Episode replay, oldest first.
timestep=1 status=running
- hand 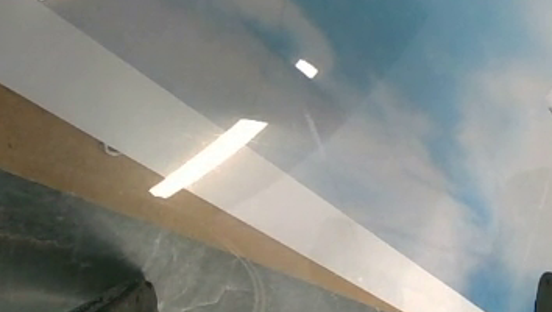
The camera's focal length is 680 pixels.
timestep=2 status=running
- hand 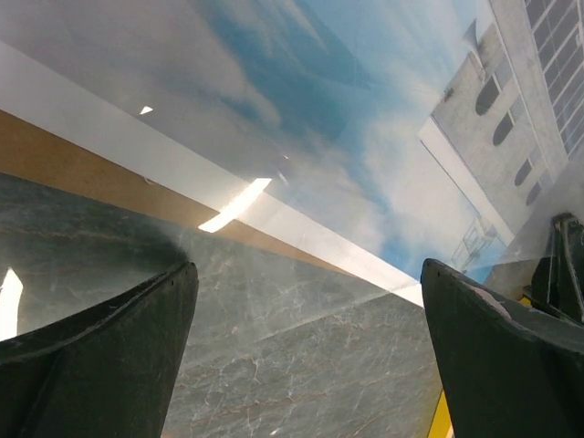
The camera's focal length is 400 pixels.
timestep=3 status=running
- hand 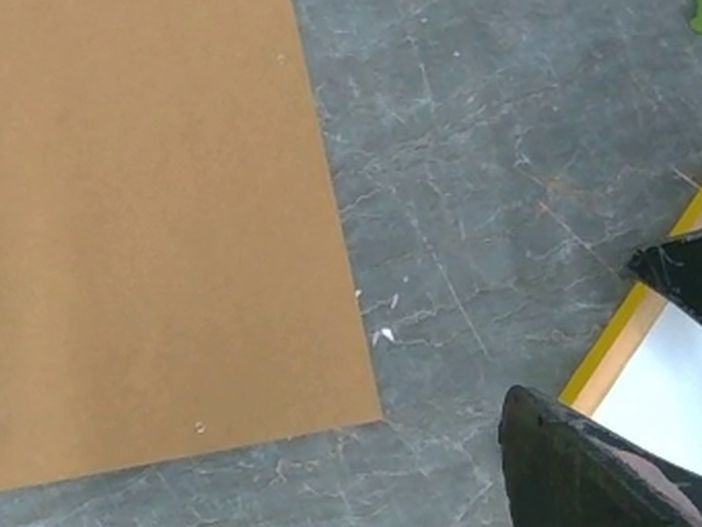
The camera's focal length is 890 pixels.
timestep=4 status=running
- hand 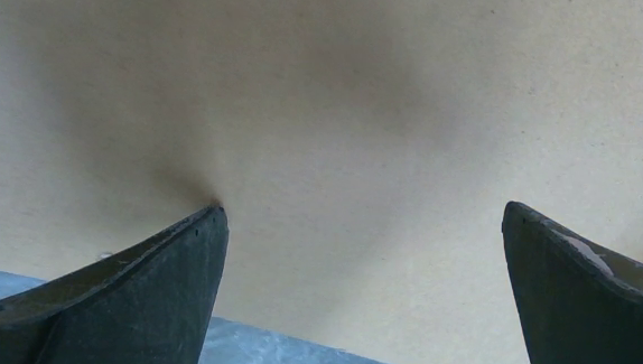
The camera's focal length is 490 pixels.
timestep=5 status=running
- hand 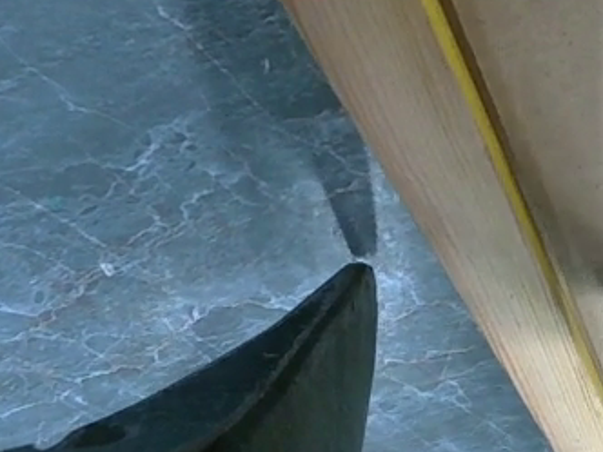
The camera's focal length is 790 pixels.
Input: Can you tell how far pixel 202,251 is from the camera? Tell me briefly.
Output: Approximately 15.5 cm.
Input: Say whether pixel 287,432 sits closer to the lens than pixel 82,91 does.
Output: yes
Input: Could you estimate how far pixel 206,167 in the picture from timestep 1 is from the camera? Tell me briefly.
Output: Maybe 14.3 cm.
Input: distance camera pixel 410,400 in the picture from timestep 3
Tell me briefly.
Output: About 44.1 cm.
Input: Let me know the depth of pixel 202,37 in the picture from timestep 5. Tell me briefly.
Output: Depth: 11.8 cm.
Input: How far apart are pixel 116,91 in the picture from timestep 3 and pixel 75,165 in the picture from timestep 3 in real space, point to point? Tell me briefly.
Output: About 4.5 cm apart.
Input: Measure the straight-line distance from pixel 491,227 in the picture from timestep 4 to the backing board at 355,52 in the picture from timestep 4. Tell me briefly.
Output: Roughly 10.0 cm.
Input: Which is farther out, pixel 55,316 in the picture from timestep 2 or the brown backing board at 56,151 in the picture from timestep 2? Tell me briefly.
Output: Pixel 55,316 in the picture from timestep 2 sits farther back.
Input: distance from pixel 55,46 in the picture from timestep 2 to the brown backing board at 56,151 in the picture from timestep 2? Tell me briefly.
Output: Roughly 2.7 cm in a straight line.
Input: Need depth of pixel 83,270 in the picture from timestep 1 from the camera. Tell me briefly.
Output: The camera is 14.4 cm from pixel 83,270 in the picture from timestep 1.
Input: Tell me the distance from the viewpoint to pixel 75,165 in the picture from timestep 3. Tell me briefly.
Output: I'd estimate 41.6 cm.
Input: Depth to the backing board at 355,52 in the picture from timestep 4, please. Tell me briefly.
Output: Depth: 13.7 cm.
